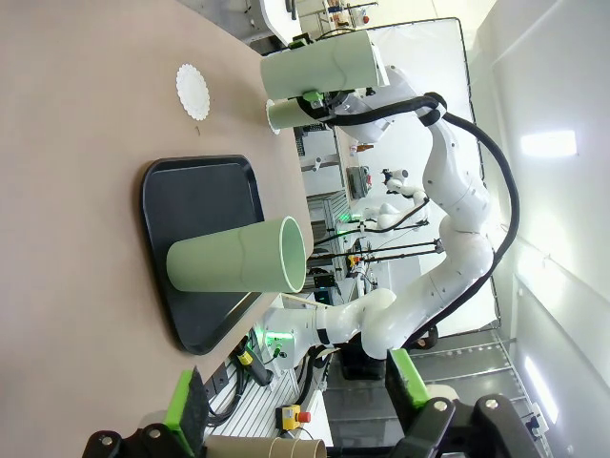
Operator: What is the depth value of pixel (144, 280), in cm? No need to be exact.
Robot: It's roughly 36 cm from the lens.
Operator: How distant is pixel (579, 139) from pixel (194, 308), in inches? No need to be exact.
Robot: Straight line: 127 in.
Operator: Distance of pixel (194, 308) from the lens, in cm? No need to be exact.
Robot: The depth is 45 cm.
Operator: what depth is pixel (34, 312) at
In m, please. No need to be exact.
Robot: Estimated at 0.22 m.
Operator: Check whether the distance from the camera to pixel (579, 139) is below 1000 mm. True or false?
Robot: false
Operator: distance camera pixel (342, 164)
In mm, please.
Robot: Looks like 2179 mm.
